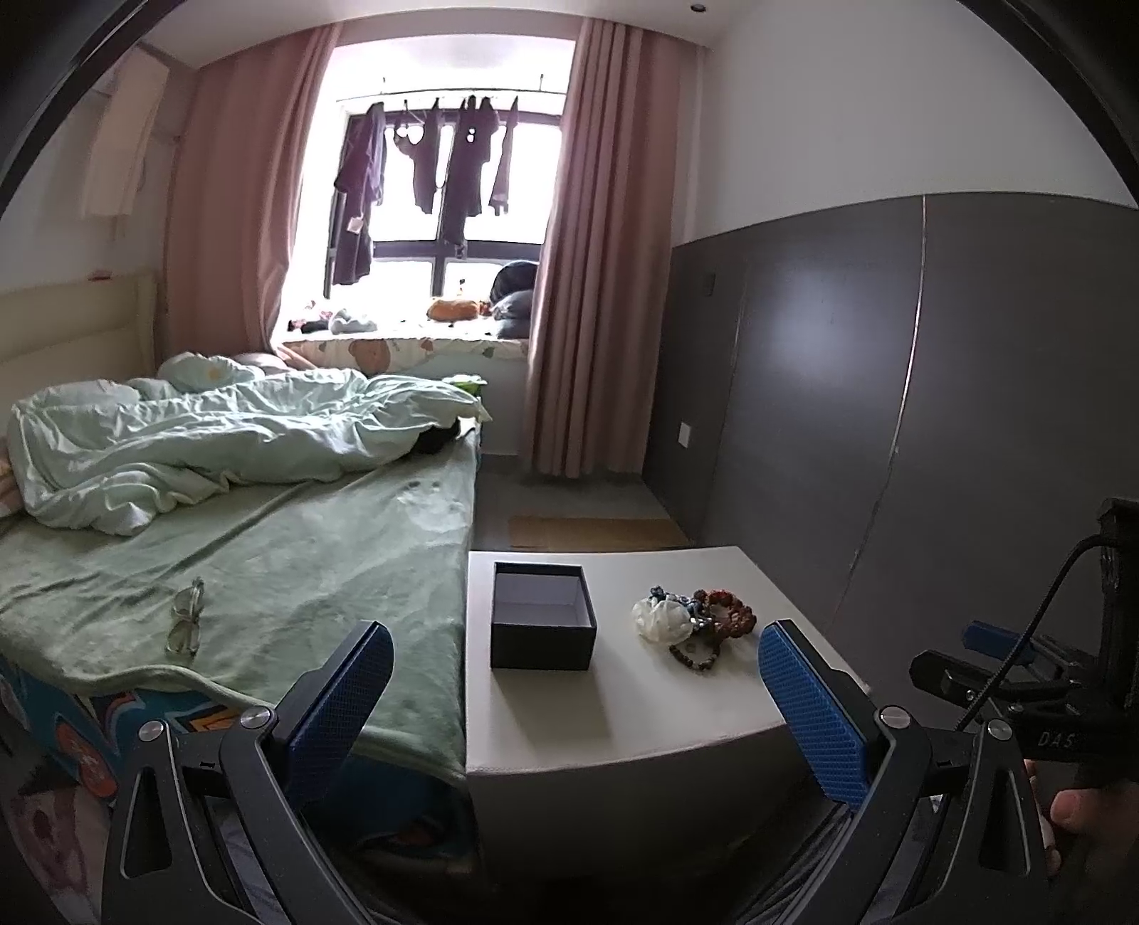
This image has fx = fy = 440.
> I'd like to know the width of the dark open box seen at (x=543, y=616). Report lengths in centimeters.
It's about 10.4 centimeters across.
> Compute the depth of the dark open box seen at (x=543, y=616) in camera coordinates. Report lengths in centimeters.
Around 42.9 centimeters.
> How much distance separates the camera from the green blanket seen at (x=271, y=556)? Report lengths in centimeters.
About 52.0 centimeters from the camera.
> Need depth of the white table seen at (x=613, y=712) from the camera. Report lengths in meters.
Roughly 0.376 meters.
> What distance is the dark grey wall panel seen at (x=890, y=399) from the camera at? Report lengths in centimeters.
It's roughly 70.8 centimeters from the lens.
